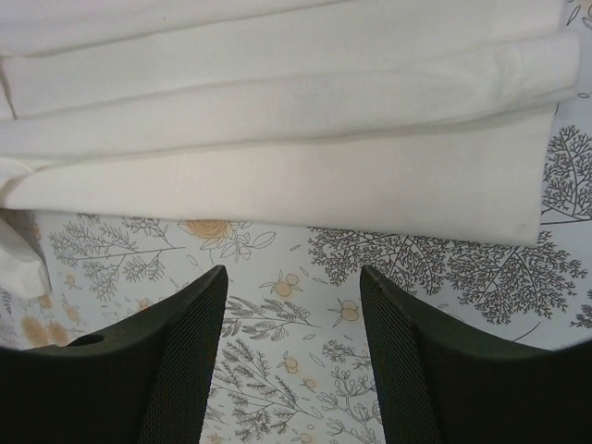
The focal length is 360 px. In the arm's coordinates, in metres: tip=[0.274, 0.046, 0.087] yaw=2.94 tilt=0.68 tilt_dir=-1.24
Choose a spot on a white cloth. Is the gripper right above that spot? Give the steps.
White cloth: pixel (33, 25)
Spot straight below the gripper: (343, 223)
Gap right in the image ~ -0.234 m
Gap up in the image ~ 0.124 m
Image right, in the arm's axes = (cos(yaw), sin(yaw)) = (cos(2.94), sin(2.94)) = (-0.980, 0.200)
Image up, in the arm's axes = (-sin(yaw), cos(yaw)) = (-0.200, -0.980)
Move = gap right * image right + gap up * image up = -0.234 * (-0.980, 0.200) + 0.124 * (-0.200, -0.980) = (0.205, -0.168) m
Goal = tip + move = (0.274, 0.046) + (0.205, -0.168) = (0.479, -0.122) m
Length of the move = sqrt(0.205**2 + (-0.168)**2) = 0.265 m
Lined up (within 0.02 m)? 0.265 >= 0.02, so no
